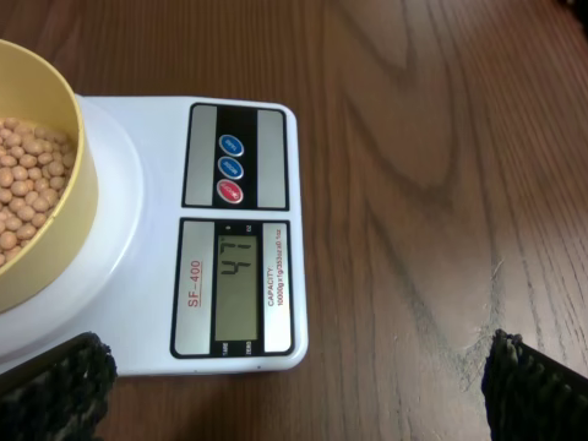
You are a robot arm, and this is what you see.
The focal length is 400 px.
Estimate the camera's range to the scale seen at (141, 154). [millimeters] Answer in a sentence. Along the camera's viewing axis, the scale seen at (141, 154) is 215 mm out.
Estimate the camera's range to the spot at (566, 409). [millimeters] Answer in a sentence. Along the camera's viewing axis, the spot at (566, 409) is 71 mm out.
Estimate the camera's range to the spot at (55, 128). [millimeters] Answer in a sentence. Along the camera's viewing axis, the spot at (55, 128) is 191 mm out.
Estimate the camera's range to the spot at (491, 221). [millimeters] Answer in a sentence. Along the camera's viewing axis, the spot at (491, 221) is 234 mm out.
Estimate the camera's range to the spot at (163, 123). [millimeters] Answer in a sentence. Along the camera's viewing axis, the spot at (163, 123) is 226 mm out.
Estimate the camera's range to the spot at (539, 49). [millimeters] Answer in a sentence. Along the camera's viewing axis, the spot at (539, 49) is 298 mm out.
